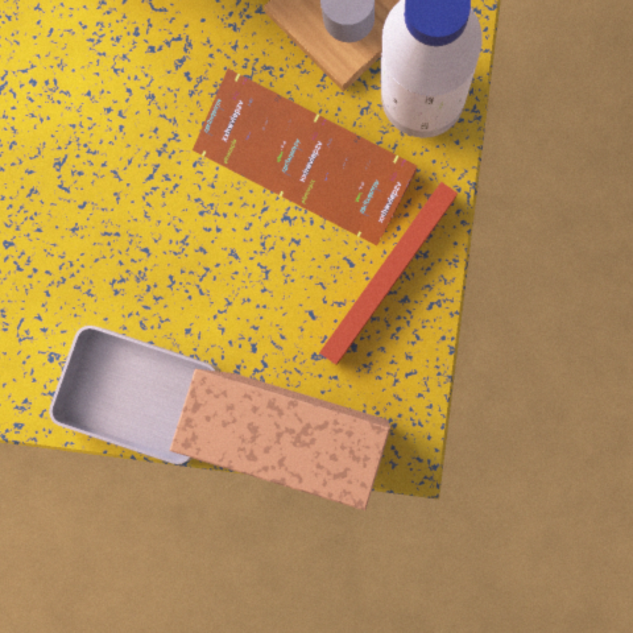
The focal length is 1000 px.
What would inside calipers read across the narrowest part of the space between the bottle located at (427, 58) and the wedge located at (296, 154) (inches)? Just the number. 0.7
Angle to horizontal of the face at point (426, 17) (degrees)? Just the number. 0
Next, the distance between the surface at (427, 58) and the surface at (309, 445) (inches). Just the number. 7.5
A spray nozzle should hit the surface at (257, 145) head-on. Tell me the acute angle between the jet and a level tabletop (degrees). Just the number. 72
